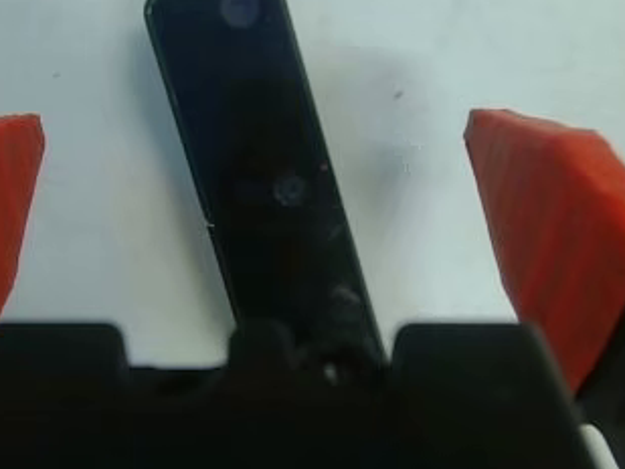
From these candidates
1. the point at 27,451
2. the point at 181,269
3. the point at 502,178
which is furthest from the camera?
the point at 181,269

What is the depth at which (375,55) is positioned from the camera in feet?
0.43

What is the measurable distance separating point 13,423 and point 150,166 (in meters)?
0.09

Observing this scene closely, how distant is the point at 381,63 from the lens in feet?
0.43

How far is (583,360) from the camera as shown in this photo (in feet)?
0.29

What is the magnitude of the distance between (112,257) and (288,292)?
41mm

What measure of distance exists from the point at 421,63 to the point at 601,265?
6.3cm

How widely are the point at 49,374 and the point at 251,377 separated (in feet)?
0.06

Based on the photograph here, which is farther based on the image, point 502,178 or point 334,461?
point 502,178

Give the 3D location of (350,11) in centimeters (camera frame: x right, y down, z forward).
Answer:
(0.8, -4.8, 12.8)

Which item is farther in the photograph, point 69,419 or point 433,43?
point 433,43

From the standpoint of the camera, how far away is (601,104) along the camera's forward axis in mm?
138

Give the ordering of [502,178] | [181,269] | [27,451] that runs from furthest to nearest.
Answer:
[181,269] → [502,178] → [27,451]

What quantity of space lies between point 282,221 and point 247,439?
0.240ft

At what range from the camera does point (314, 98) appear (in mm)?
130

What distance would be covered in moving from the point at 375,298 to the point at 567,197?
0.06 meters

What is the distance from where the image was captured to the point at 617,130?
0.14m

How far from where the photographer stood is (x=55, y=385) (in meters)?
0.05

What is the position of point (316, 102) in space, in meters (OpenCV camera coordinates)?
(0.001, -0.029, 0.130)

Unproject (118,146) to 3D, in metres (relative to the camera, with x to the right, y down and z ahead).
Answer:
(-0.043, -0.019, 0.128)

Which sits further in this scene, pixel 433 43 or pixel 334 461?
pixel 433 43

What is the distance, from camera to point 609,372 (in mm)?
87

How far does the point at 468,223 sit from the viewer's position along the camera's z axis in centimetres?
14.0
